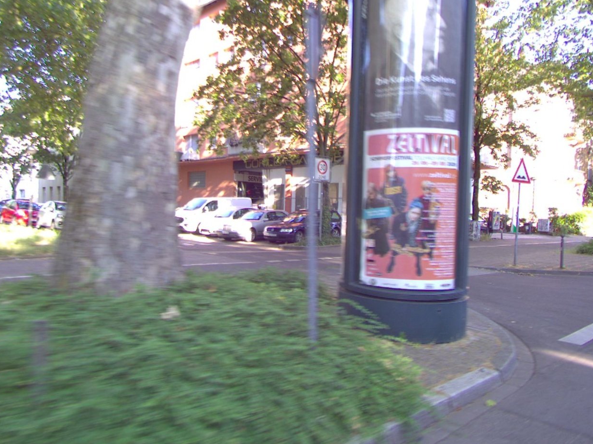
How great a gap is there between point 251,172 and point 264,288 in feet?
91.7

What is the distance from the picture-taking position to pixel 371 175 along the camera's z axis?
17.9 ft

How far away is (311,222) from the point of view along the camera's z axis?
11.7ft

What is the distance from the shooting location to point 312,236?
11.6 ft

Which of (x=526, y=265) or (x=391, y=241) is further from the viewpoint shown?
(x=526, y=265)

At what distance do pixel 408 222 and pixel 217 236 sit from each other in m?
18.1

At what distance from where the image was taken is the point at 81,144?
4.16m

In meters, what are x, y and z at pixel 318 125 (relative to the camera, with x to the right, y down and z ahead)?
(0.16, -0.70, 3.60)

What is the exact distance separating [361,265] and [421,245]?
698 millimetres

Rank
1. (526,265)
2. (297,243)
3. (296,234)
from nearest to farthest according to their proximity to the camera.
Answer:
1. (526,265)
2. (297,243)
3. (296,234)

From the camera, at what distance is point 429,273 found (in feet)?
17.5

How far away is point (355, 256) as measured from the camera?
18.4ft

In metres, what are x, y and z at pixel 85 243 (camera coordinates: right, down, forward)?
(-1.75, 0.18, 3.83)

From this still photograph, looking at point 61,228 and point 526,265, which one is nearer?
point 61,228

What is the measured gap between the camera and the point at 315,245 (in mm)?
3588

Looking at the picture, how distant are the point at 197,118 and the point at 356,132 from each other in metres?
11.5

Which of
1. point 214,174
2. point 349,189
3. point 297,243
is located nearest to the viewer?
point 349,189

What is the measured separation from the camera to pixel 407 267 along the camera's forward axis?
5319 mm

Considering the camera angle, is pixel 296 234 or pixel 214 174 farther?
pixel 214 174

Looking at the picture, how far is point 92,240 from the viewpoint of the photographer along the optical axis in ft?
12.6

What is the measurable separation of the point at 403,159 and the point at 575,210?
136 ft

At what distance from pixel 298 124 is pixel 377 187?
47.1ft

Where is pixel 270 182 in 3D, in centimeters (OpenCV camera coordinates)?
(-173, -246, 3098)
